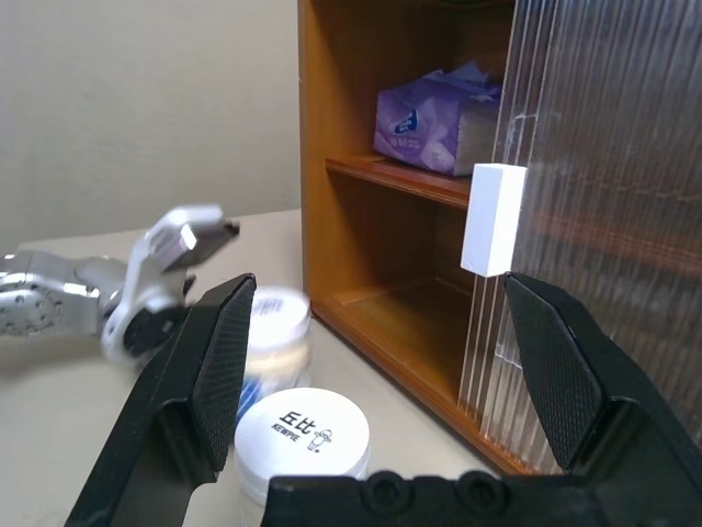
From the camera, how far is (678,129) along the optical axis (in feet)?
0.552

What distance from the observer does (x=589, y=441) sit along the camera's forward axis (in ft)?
0.235

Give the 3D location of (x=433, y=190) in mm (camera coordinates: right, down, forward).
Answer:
(61, -49, 298)

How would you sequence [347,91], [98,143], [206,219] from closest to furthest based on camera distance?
[206,219]
[347,91]
[98,143]

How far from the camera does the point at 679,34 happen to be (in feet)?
0.528

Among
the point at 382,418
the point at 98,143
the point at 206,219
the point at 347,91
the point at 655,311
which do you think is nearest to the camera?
the point at 655,311

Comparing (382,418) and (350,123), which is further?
(350,123)

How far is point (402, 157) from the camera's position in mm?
385

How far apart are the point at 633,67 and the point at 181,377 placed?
204 mm

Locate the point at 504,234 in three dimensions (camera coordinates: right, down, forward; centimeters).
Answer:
(8.4, -1.5, 22.8)

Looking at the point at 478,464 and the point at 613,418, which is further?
the point at 478,464

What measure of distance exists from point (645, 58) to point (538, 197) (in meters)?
0.072

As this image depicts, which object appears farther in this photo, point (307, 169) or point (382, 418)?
point (307, 169)

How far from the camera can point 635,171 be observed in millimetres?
183

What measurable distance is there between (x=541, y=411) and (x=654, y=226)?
139 millimetres

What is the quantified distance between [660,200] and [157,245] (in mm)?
262

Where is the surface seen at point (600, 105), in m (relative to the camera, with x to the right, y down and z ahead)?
(0.112, -0.068, 0.187)

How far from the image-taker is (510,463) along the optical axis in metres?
0.265

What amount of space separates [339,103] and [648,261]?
285 millimetres

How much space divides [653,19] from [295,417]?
22.0 cm

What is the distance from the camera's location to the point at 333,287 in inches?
17.72

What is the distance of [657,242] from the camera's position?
7.19 inches

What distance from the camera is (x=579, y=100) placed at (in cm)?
19.3
